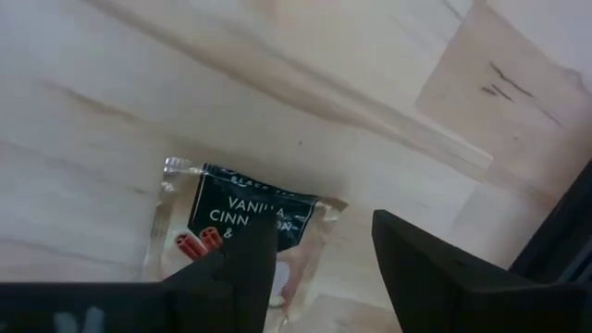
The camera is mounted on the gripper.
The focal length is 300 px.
**Give the depth of the surface at (220, 88) relative to the camera. A rough figure will do. Write numbers in words.**
Ten centimetres

**Give the depth of the surface at (442, 72) relative to the camera. A rough figure will do. Write numbers in words.**
Twelve centimetres

**Give the depth of the surface at (499, 141) relative to the camera. A rough figure will do. Write numbers in words.**
Fourteen centimetres

**Give the depth of the surface at (225, 67) relative to the camera. A rough figure will do. Write numbers in words.**
Ten centimetres

**Give the depth of the surface at (379, 159) relative to the camera. A rough figure will do. Write numbers in words.**
Twelve centimetres

**Give the depth of the surface at (396, 145) relative to the camera. A rough figure will do. Write numbers in words.**
Twelve centimetres

**For this image, determine the depth of the surface at (329, 263). A rough figure will do. Write numbers in words.**
Fourteen centimetres

**Taking depth into account, what's the distance between the surface at (379, 159) and the surface at (225, 67)? A rough figure will do. Write numbers in words.**
Seven centimetres

